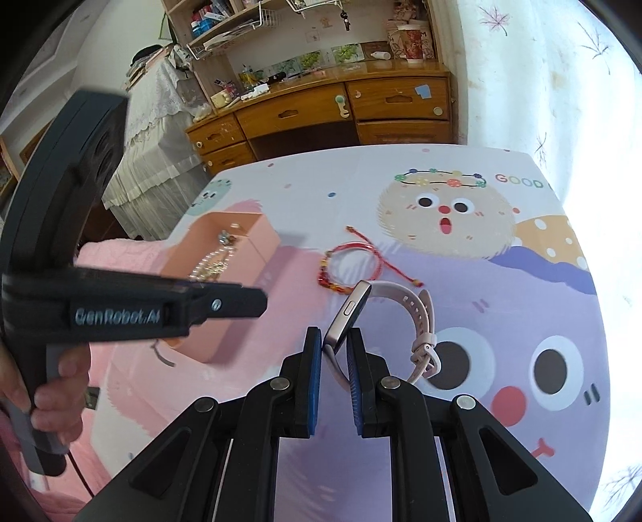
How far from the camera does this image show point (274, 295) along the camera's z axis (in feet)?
0.851

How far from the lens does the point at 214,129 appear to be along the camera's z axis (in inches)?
35.59

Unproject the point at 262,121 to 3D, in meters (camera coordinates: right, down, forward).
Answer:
(-0.289, -0.637, 0.839)

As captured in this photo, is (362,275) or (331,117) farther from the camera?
(331,117)

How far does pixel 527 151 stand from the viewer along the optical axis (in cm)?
31.0

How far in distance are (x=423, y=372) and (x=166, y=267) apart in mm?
325

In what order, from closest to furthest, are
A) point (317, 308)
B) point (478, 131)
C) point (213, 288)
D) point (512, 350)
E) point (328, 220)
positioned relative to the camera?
point (213, 288) < point (512, 350) < point (317, 308) < point (328, 220) < point (478, 131)

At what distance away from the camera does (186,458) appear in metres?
0.042

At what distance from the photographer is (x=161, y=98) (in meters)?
0.810

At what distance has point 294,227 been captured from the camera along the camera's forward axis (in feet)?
1.029

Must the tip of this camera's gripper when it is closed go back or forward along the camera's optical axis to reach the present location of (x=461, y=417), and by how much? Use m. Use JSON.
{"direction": "back", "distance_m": 0.071}

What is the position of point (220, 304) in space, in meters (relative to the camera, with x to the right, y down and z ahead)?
(-0.058, 0.015, 0.119)

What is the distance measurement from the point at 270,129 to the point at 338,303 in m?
0.935

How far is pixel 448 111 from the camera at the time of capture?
0.614 meters

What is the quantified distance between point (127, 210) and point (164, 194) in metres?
0.651

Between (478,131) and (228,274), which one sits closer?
(228,274)

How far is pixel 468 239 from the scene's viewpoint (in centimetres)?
23.3

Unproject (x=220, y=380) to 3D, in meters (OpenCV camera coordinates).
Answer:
(-0.114, 0.106, 0.216)

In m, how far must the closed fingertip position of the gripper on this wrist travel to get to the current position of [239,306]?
0.058

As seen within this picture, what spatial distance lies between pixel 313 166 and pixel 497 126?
0.378m

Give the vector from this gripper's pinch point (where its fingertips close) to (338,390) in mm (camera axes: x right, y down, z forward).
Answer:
(4, 57, 56)

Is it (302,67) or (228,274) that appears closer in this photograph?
(228,274)

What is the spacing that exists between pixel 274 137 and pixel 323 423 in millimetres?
1041

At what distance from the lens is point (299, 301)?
24.6cm

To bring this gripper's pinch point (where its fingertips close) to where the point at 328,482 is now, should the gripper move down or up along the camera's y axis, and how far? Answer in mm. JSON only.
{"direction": "down", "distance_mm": 123}

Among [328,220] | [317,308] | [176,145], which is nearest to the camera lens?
[317,308]

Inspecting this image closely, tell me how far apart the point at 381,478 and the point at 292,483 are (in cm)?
7.2
